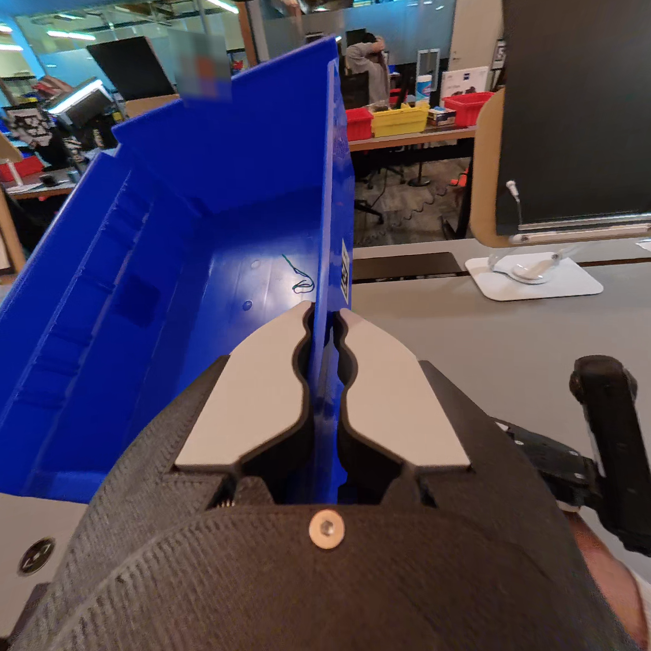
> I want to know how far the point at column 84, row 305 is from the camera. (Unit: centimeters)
22.6 cm
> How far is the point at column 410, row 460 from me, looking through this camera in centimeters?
6.4 cm
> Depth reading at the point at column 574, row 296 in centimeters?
56.7 cm
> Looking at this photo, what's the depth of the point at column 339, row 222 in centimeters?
16.6 cm
